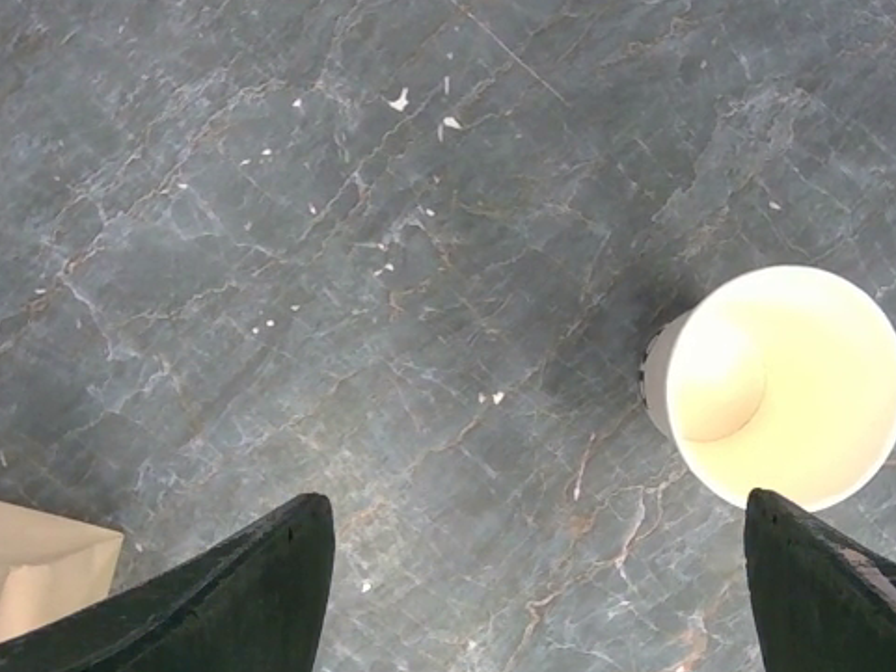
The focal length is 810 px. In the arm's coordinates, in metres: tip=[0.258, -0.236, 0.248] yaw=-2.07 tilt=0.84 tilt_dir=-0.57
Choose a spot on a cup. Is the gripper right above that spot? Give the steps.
Cup: at (777, 367)
Going straight down, the gripper lands at: (499, 427)
Gap right in the image ≈ 0.129 m
Gap up in the image ≈ 0.027 m
Image right, in the arm's axes = (cos(yaw), sin(yaw)) = (cos(-2.07), sin(-2.07)) = (-0.479, -0.878)
Image up, in the arm's axes = (-sin(yaw), cos(yaw)) = (0.878, -0.479)
Move = gap right · image right + gap up · image up = 0.129 · (-0.479, -0.878) + 0.027 · (0.878, -0.479) = (-0.038, -0.126) m
Target = tip + move = (0.258, -0.236) + (-0.038, -0.126) = (0.220, -0.362) m
Length of the move = √((-0.038)² + (-0.126)²) = 0.132 m
Lined up (within 0.02 m)? 0.132 ≥ 0.02, so no
